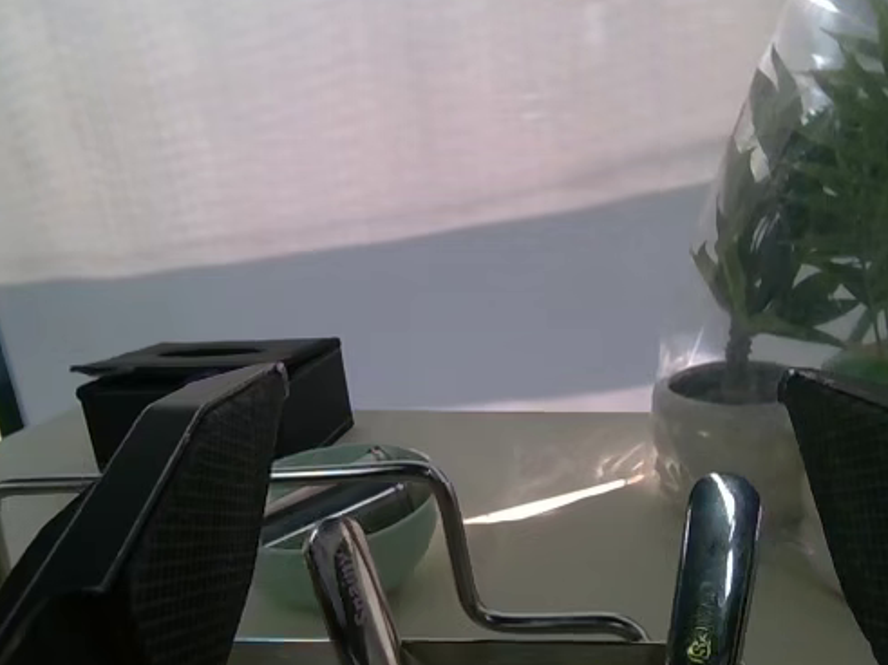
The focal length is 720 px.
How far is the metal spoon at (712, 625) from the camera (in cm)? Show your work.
True size ~ 1.0 cm
Endpoints: (671, 619), (745, 630)
Apparent size = sqrt((745 - 671)**2 + (630 - 619)**2) = 75 px
Distance = focal length * true size / apparent size = 720 * 1.0 / 75 = 9.6 cm
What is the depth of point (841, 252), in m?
0.325
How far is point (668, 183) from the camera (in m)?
0.730
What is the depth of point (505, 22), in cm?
73.9
